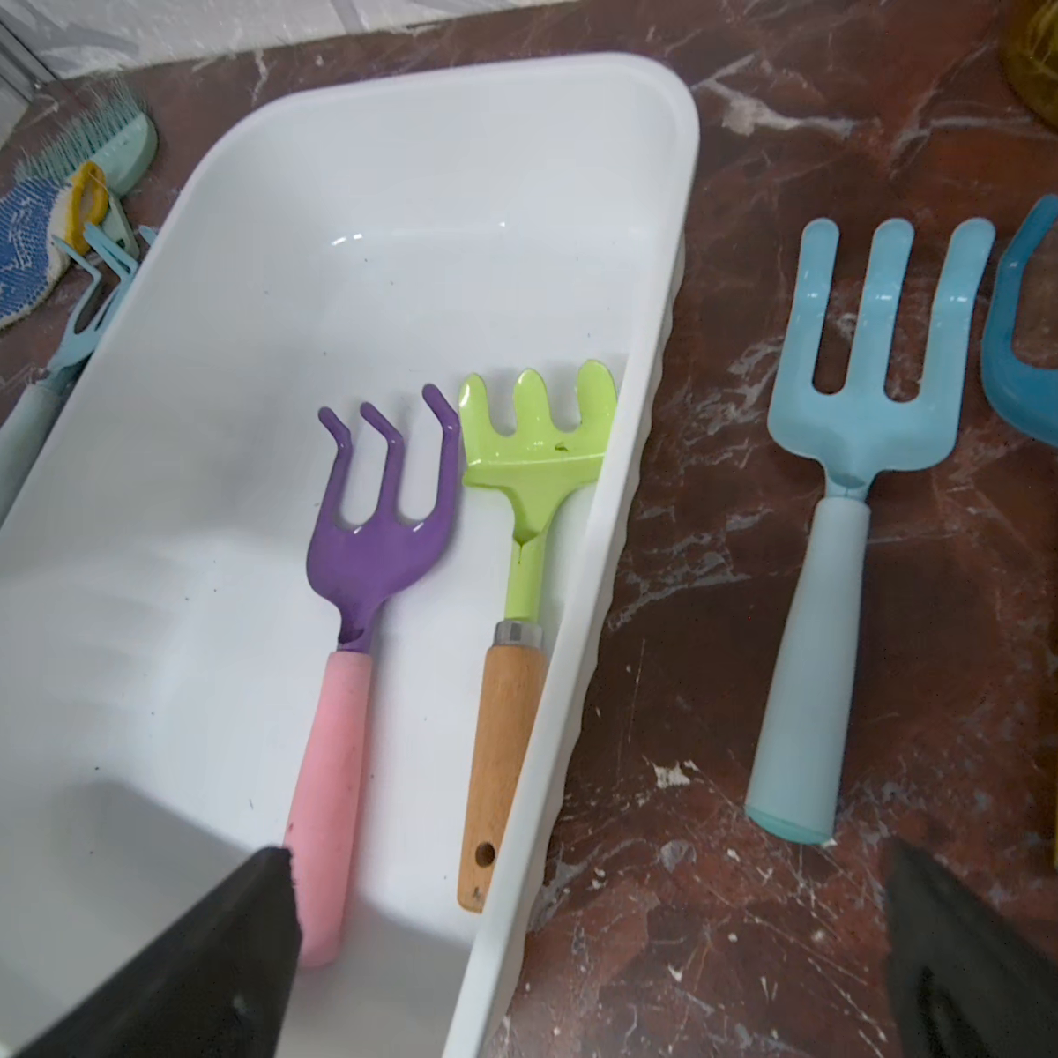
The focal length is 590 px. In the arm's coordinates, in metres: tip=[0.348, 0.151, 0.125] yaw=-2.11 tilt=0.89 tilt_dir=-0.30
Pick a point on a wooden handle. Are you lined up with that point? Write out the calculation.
Wooden handle: at (511, 685)
Going straight down, the gripper lands at: (688, 834)
Gap right in the image: about -0.056 m
Gap up in the image: about 0.045 m
Image right, in the arm's axes = (cos(yaw), sin(yaw)) = (cos(-2.11), sin(-2.11)) = (-0.513, -0.858)
Image up, in the arm's axes = (-sin(yaw), cos(yaw)) = (0.858, -0.513)
Move = gap right * image right + gap up * image up = -0.056 * (-0.513, -0.858) + 0.045 * (0.858, -0.513) = (0.067, 0.025) m
Target = tip + move = (0.348, 0.151) + (0.067, 0.025) = (0.415, 0.176) m
Distance to move = sqrt(0.067^2 + 0.025^2) = 0.072 m
Lined up (within 0.02 m)? 0.072 >= 0.02, so no
